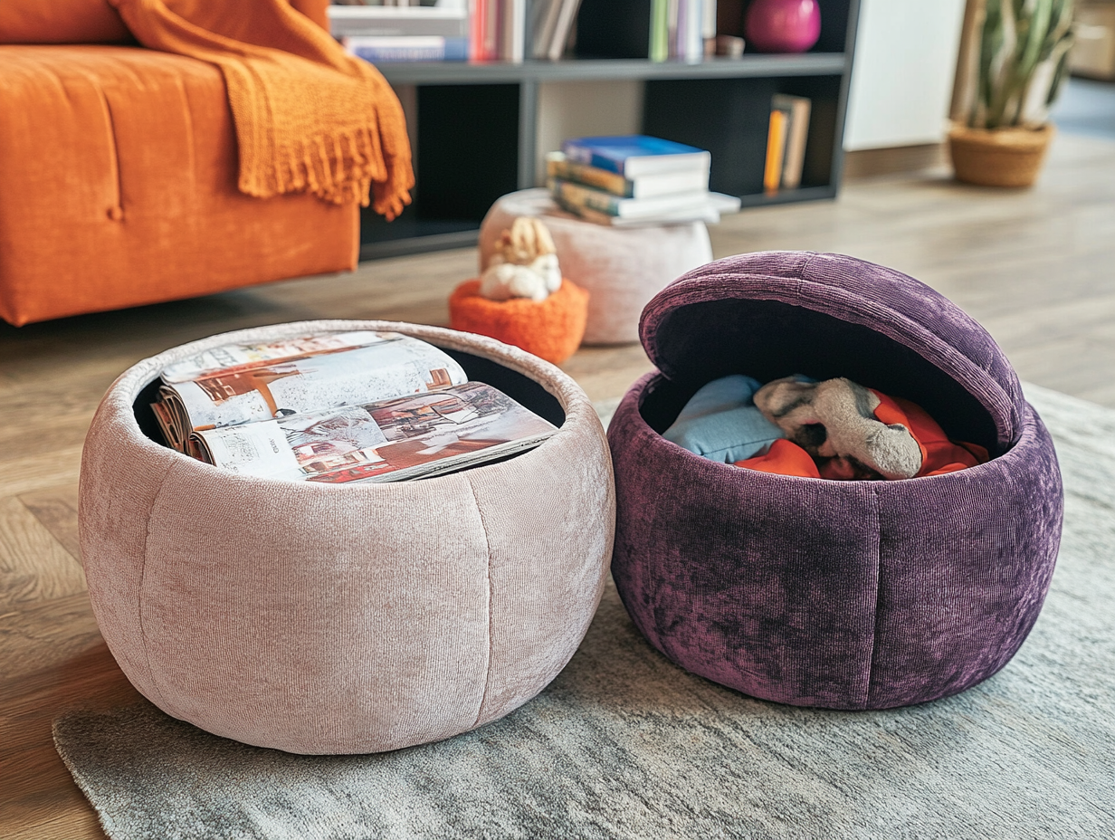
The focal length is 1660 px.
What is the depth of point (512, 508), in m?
1.482
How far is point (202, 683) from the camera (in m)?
1.473
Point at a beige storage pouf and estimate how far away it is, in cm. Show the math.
Pixel: (347, 571)
Edges: (90, 585), (611, 548)
Span in the image = √((611 - 90)² + (585 - 548)²) = 522 px
Real span ≈ 46.2 cm
Distance from the camera = focal length · real span / span in the image = 1660 · 46.2 / 522 = 146.9 cm
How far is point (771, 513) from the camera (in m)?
1.557
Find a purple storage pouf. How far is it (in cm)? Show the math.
Pixel: (825, 537)
Edges: (688, 276), (959, 691)
Span in the image = √((959 - 688)² + (691 - 276)²) = 496 px
Real span ≈ 47.6 cm
Distance from the camera = focal length · real span / span in the image = 1660 · 47.6 / 496 = 159.3 cm
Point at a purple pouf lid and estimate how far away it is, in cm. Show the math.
Pixel: (836, 335)
Edges: (656, 298), (1017, 378)
Span in the image = √((1017 - 656)² + (378 - 298)²) = 370 px
Real span ≈ 37.2 cm
Distance from the camera = focal length · real span / span in the image = 1660 · 37.2 / 370 = 166.9 cm
